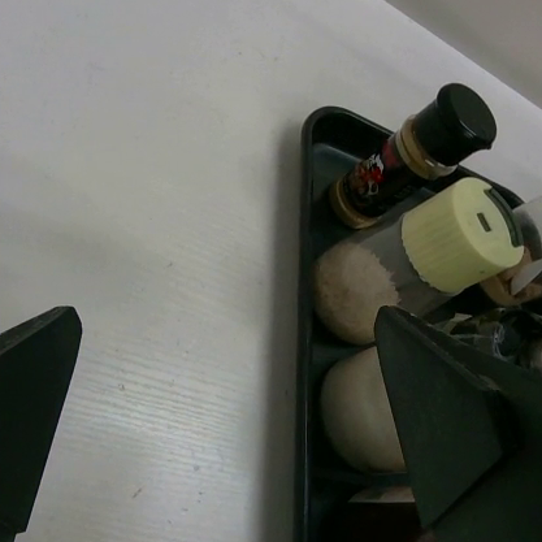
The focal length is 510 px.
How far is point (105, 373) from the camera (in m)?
0.23
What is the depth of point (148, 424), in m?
0.23
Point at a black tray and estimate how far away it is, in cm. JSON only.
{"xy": [338, 138], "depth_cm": 36.3}
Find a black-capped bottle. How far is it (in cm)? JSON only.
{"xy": [454, 128], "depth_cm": 26.2}
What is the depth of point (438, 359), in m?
0.10
